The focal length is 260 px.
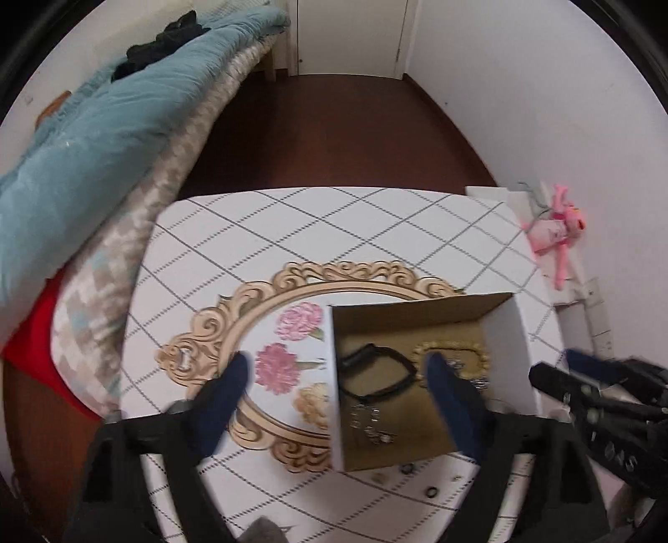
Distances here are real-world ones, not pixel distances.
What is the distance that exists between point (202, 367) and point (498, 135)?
1.28 meters

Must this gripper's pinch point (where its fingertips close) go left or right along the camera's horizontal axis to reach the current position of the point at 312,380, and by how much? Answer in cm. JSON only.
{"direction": "left", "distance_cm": 2.2}

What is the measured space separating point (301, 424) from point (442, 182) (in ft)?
3.69

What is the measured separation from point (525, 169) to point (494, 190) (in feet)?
0.83

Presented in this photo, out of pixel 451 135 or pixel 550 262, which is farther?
pixel 451 135

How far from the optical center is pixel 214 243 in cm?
28.6

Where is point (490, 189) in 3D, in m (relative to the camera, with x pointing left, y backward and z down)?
(-0.516, -0.703, -0.317)

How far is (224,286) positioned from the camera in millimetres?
263

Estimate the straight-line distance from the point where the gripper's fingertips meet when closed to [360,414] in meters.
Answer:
0.12

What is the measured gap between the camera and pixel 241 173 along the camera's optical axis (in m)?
0.97

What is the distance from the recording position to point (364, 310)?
0.645 ft

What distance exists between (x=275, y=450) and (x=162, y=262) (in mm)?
256

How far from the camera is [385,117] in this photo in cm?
125.0

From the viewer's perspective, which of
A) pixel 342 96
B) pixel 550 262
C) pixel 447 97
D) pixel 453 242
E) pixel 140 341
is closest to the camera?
pixel 140 341

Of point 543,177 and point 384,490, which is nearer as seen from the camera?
point 384,490

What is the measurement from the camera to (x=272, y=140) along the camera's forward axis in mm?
1081

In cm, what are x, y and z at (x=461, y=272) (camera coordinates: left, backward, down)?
(-15.5, -28.8, -1.4)

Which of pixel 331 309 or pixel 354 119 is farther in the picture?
pixel 354 119

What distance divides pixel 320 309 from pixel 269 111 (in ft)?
4.82

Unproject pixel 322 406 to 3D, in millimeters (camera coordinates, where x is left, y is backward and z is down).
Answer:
(12, -217, 113)

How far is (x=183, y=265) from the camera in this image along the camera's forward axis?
0.27 m

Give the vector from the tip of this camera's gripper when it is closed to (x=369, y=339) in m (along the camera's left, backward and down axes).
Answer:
(-0.033, -0.114, 0.020)

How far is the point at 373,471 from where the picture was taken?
0.625 ft

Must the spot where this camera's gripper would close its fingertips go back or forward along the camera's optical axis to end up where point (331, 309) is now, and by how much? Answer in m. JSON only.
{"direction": "forward", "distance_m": 0.056}

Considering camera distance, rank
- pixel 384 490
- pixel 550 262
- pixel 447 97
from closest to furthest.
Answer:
pixel 384 490, pixel 550 262, pixel 447 97

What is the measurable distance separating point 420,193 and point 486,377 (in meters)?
0.26

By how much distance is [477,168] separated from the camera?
1.05m
